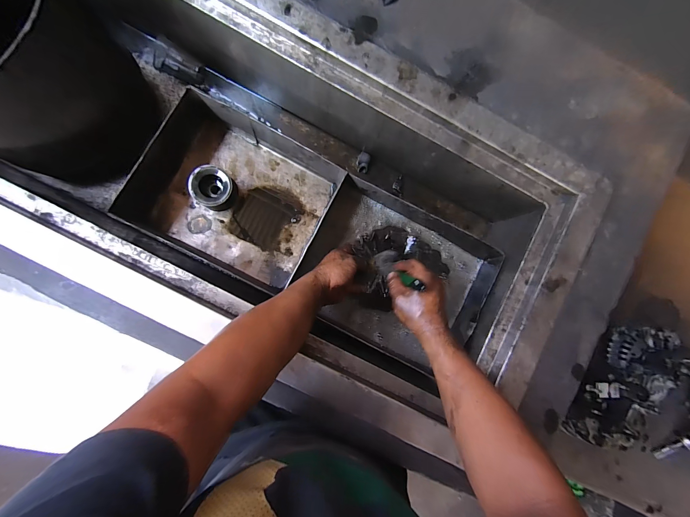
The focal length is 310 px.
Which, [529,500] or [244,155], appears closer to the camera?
[529,500]

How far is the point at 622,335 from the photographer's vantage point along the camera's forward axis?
23.99 inches

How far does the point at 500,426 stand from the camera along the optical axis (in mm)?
375

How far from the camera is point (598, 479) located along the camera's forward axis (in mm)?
630

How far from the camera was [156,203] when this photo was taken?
63.0cm

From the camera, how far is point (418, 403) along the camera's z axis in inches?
19.99

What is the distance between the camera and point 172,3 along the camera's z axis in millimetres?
553

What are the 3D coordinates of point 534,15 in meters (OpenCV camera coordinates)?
(0.315, -0.404, 0.516)

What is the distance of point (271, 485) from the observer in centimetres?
28.2

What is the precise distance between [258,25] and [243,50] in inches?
2.58

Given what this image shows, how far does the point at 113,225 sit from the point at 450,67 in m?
0.685

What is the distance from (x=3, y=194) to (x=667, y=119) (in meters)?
1.066

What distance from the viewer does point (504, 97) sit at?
51.6 cm

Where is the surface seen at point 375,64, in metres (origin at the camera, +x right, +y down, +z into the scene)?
(0.050, -0.312, 0.499)

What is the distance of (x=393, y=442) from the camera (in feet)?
1.570

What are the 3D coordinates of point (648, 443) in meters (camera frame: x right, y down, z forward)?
(0.631, 0.386, 0.645)

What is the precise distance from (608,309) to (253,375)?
1.818 feet

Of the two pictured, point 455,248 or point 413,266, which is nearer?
point 413,266

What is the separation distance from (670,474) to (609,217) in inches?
22.92

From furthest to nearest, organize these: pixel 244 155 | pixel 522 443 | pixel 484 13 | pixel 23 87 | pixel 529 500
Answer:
pixel 244 155 > pixel 484 13 > pixel 23 87 > pixel 522 443 > pixel 529 500

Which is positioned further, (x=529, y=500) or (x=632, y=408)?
(x=632, y=408)

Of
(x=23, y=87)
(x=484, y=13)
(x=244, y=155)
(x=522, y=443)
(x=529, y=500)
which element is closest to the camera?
(x=529, y=500)

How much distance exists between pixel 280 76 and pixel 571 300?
0.645 meters
